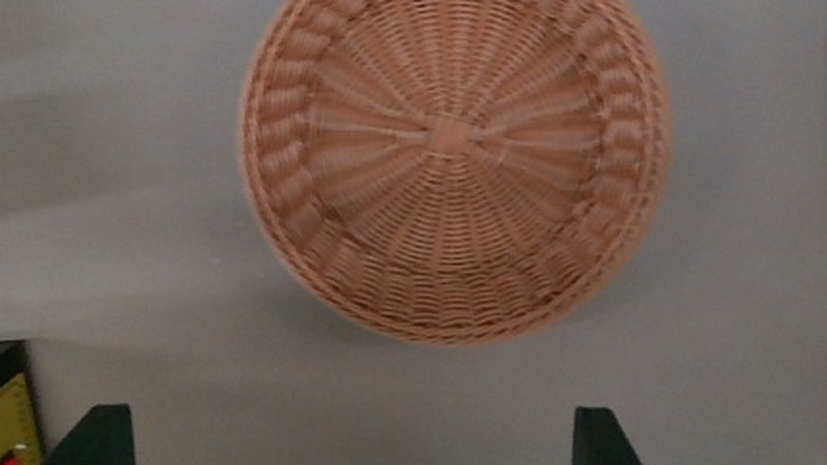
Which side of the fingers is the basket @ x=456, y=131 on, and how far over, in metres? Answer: right 0.045
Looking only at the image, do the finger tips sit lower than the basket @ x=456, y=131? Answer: yes
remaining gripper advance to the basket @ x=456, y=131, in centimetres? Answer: 39.6
